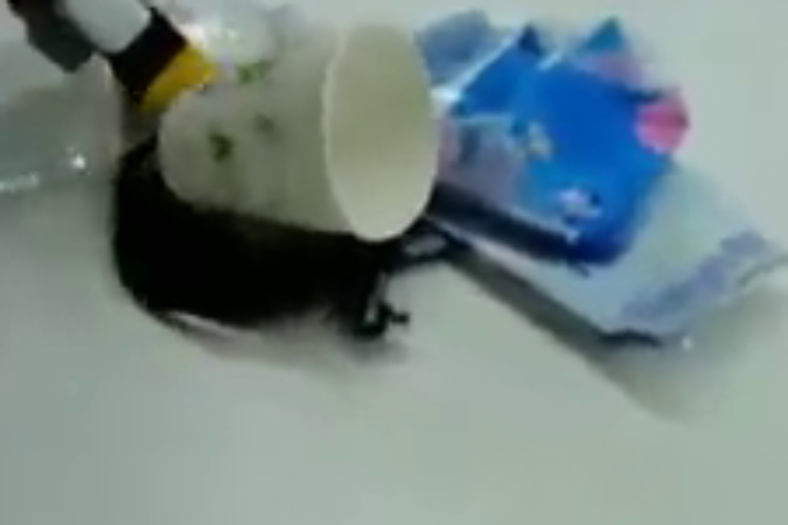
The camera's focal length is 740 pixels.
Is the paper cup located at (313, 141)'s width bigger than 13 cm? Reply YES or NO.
NO.
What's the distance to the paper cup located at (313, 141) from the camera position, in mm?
About 214 mm.
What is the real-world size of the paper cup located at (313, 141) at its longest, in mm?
About 95 mm.
